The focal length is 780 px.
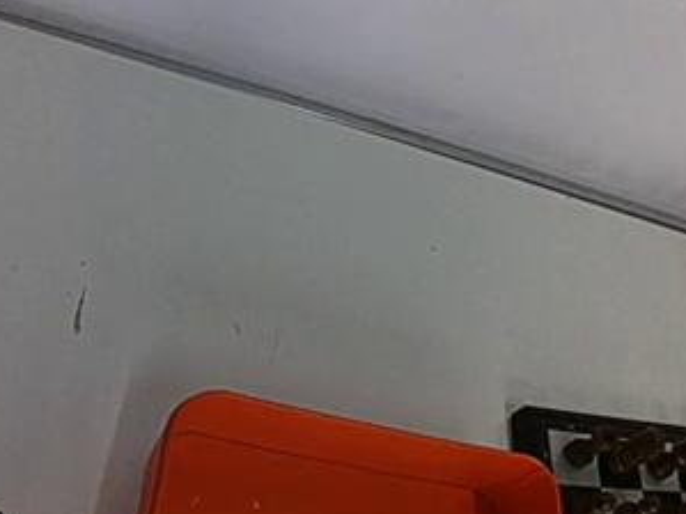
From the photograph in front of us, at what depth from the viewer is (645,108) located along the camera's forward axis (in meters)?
0.546

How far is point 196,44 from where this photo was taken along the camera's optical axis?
1.664ft

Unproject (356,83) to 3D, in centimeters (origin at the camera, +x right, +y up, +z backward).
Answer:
(1.0, 12.1, -53.5)

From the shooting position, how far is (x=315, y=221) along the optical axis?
467mm

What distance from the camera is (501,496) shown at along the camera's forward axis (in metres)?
0.390

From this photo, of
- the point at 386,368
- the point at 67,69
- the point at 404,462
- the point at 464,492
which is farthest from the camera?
the point at 67,69

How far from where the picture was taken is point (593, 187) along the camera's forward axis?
2.028 ft

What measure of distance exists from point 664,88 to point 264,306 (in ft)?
1.092

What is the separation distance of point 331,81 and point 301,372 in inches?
8.76

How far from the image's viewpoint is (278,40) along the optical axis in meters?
0.504

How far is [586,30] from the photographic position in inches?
19.31

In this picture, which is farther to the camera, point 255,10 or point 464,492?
point 255,10

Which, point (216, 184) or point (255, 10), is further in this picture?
point (255, 10)

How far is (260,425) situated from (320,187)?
0.606 feet

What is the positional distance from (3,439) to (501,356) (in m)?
0.283

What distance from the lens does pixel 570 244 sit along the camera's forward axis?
543mm

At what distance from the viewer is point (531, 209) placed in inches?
21.55

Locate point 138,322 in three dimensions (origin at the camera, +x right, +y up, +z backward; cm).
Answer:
(-10.3, -3.4, -38.6)

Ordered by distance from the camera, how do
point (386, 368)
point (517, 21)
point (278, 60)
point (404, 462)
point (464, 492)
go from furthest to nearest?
point (278, 60), point (517, 21), point (386, 368), point (464, 492), point (404, 462)

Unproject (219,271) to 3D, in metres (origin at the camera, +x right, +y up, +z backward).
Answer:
(-0.067, -0.008, -0.421)

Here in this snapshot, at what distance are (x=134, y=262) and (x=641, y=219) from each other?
1.406ft

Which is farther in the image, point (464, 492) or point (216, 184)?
point (216, 184)

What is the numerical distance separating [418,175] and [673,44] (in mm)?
202
